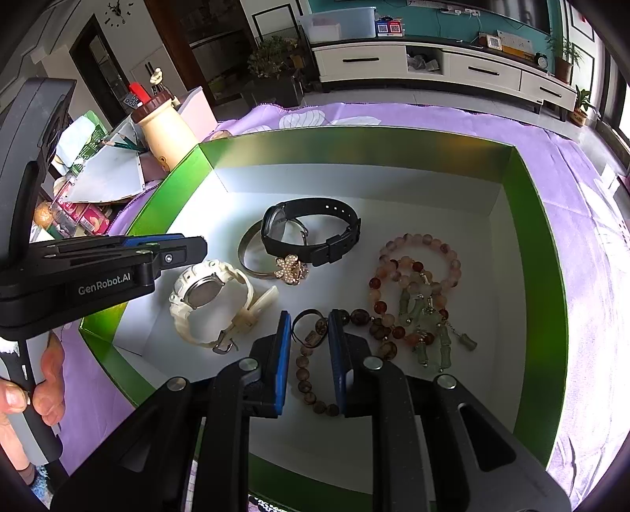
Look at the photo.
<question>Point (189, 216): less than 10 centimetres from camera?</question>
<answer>no</answer>
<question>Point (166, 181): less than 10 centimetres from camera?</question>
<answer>no</answer>
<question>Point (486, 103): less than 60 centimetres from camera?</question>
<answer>no</answer>
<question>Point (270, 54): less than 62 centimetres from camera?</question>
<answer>no</answer>
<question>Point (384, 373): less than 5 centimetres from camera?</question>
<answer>no</answer>
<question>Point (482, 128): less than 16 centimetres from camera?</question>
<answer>no</answer>
